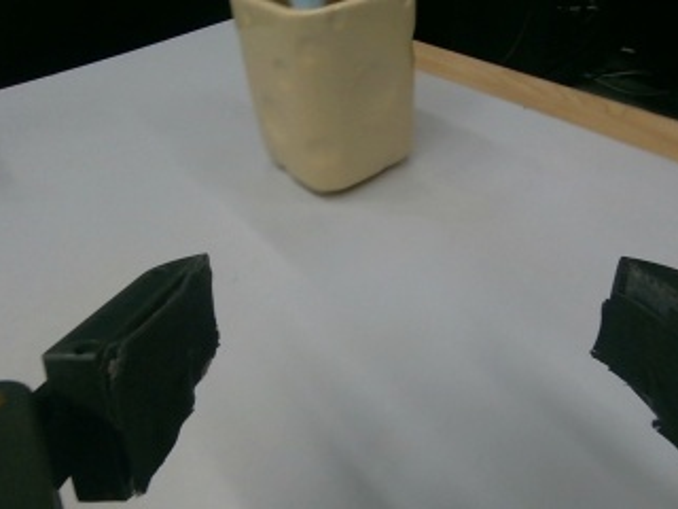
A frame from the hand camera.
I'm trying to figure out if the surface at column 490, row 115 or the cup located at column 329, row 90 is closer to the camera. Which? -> cup located at column 329, row 90
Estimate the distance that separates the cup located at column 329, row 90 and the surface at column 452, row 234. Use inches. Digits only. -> 4.1
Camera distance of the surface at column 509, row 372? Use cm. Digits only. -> 19.2
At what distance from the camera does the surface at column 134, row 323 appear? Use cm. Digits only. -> 6.1
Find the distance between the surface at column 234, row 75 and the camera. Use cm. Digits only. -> 45.2
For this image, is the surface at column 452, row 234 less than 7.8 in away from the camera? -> No.
